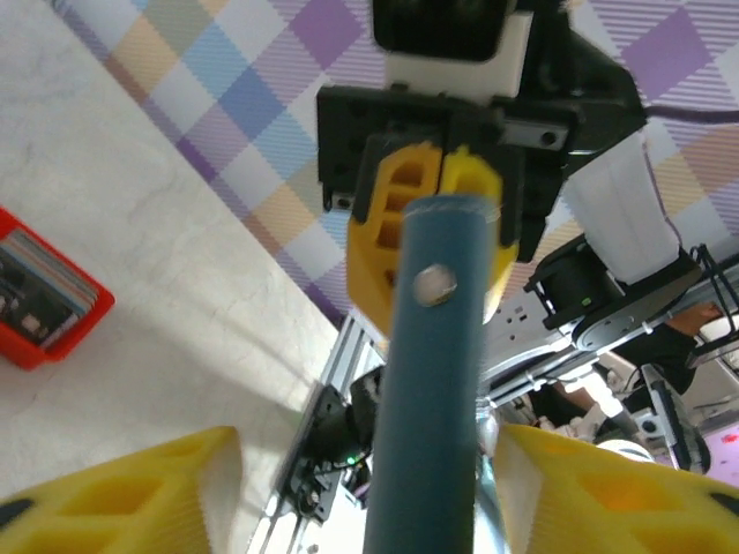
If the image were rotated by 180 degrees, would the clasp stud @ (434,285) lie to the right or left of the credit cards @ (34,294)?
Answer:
Left
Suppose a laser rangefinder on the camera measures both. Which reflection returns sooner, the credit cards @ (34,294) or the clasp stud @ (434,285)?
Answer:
The clasp stud
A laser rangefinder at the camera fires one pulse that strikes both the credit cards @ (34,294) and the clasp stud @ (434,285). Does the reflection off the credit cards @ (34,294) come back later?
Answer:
Yes
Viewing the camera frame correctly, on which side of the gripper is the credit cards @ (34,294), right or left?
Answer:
Left
